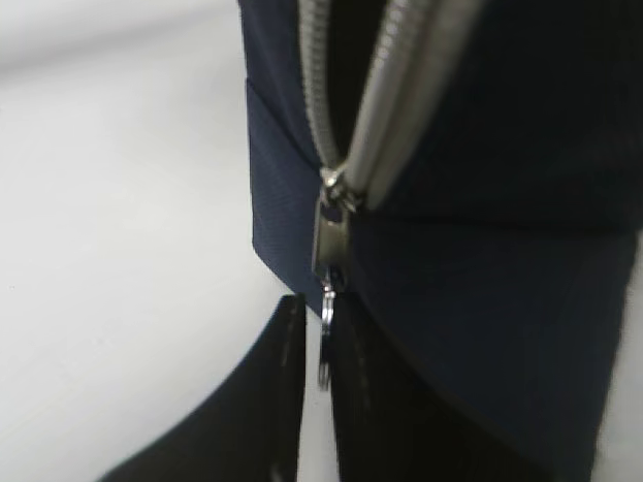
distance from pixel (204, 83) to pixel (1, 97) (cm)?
12.9 cm

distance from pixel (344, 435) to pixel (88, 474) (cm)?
10.0 cm

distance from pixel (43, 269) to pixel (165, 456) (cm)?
18.1 cm

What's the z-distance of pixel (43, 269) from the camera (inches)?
8.4 in

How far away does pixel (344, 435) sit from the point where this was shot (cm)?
9.8 cm

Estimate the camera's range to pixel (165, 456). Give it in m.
0.063 m

